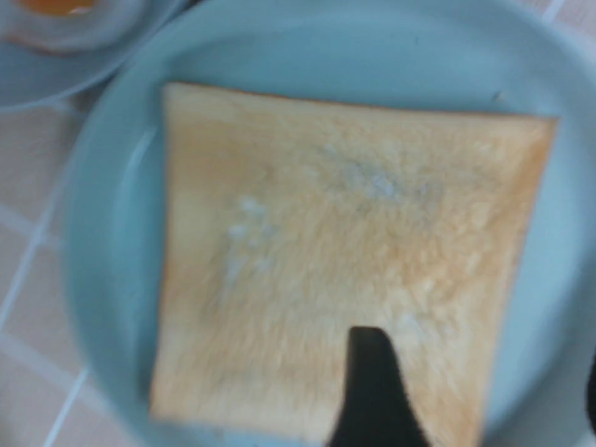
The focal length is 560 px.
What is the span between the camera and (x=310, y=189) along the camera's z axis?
182 millimetres

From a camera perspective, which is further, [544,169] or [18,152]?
[18,152]

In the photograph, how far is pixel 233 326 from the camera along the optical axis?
7.62 inches

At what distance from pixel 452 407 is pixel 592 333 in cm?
5.2

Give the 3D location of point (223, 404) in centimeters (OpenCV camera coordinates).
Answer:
(-2.6, 6.5, 19.8)

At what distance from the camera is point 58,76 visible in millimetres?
194

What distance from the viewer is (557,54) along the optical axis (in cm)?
16.6

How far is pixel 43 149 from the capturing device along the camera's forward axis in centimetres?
20.9

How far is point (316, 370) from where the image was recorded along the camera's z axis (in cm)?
19.2

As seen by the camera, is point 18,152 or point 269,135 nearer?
point 269,135

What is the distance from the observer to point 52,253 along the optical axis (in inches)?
8.51

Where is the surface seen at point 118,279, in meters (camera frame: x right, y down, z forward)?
(-0.067, 0.021, 0.206)

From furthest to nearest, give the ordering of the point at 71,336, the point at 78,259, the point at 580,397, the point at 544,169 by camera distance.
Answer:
the point at 71,336, the point at 78,259, the point at 544,169, the point at 580,397

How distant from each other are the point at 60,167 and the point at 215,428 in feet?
0.381

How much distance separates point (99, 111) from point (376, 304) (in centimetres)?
11.1

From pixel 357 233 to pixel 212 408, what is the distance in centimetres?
8.2

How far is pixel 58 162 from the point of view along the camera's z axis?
210 mm

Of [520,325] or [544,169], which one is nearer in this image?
[544,169]

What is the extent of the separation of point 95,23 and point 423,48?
110 mm

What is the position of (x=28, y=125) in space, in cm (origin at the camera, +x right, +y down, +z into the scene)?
(-10.2, -3.7, 20.8)

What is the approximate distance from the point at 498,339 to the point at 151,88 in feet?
0.459

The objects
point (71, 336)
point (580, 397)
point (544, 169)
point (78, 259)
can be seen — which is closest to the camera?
point (580, 397)

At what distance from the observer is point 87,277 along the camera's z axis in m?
0.198
